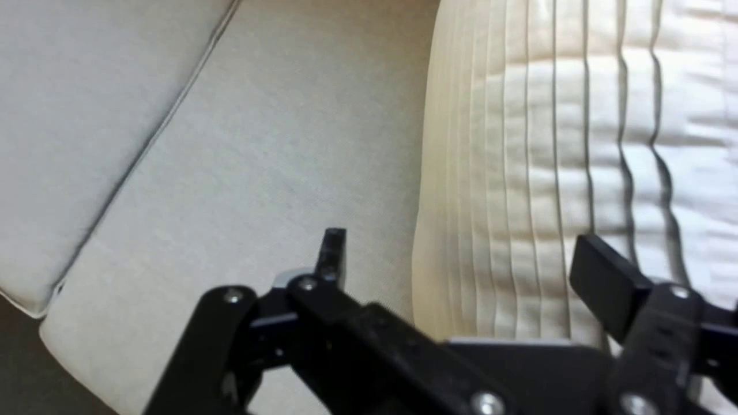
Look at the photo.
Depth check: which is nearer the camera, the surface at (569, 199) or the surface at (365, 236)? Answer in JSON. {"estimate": "surface at (569, 199)"}
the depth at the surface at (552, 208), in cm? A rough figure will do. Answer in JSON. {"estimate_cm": 18}
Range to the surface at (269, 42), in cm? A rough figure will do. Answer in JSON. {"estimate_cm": 45}
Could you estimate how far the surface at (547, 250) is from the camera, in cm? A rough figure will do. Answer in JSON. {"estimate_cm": 18}
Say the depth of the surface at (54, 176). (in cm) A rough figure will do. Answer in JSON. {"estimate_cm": 49}
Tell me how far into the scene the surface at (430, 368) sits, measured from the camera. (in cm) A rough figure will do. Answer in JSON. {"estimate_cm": 8}
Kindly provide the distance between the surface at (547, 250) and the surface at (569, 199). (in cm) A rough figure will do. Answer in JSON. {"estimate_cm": 2}
